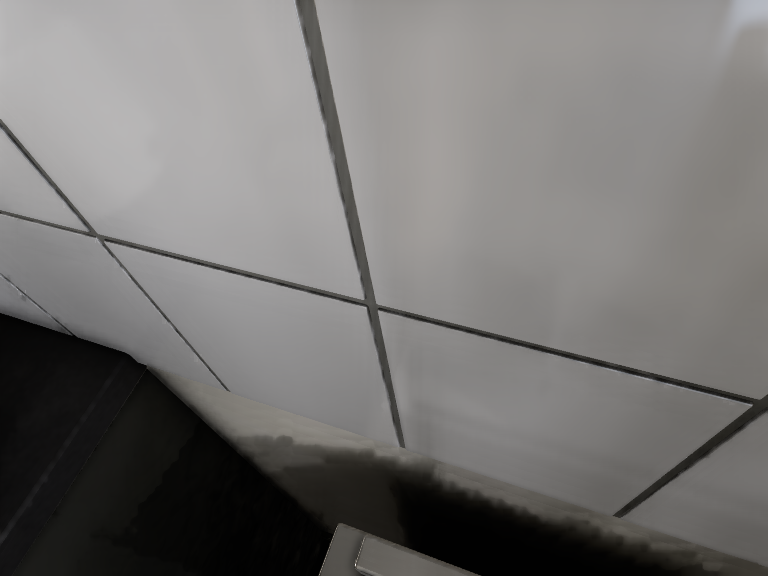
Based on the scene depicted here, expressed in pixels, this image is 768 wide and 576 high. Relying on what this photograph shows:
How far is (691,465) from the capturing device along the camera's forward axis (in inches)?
9.60

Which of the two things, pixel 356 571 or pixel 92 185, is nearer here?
pixel 92 185

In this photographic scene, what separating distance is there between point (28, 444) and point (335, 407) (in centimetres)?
24.5

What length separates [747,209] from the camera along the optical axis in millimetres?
122

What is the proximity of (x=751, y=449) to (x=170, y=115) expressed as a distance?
254mm

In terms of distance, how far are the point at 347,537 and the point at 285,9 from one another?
40.4cm

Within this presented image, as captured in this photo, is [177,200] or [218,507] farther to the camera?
[218,507]

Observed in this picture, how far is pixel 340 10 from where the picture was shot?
0.381ft

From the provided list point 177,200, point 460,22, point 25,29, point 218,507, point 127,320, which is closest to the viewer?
point 460,22

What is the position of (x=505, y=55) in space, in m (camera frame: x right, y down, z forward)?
(0.026, -0.050, 0.112)

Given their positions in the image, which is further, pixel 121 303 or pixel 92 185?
pixel 121 303

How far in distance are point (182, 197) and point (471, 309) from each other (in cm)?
12.1

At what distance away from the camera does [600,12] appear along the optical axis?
0.323ft

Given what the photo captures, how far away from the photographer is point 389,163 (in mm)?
150

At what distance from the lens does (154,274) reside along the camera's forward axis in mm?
276

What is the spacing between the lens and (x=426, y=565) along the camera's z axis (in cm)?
38.0

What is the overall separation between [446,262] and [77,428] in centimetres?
36.3

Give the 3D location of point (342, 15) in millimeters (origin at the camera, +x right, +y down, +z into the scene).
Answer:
(-9, -62, 117)

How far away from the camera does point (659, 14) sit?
95 millimetres

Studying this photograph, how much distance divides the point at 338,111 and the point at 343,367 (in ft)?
0.583

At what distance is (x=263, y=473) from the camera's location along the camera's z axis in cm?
76.9

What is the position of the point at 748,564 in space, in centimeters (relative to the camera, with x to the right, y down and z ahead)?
(24.7, 18.7, 35.1)

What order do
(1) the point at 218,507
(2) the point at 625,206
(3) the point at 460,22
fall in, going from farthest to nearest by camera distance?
1. (1) the point at 218,507
2. (2) the point at 625,206
3. (3) the point at 460,22
